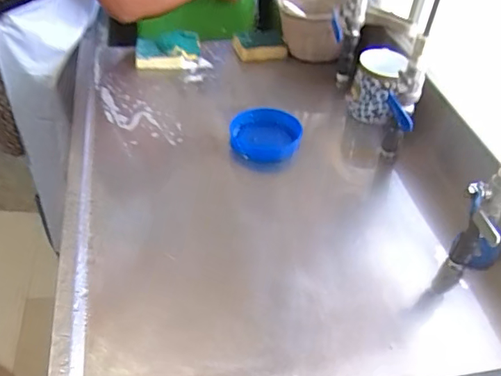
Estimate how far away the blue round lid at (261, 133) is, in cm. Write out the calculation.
Opposite edges: (228, 134), (302, 134)
Physical size ≈ 12.9 cm
Size in pixels = 302 - 228 = 74 px
Focal length ≈ 480 px
Distance from the camera = focal length × physical size / size in pixels = 480 × 12.9 / 74 = 83.7 cm
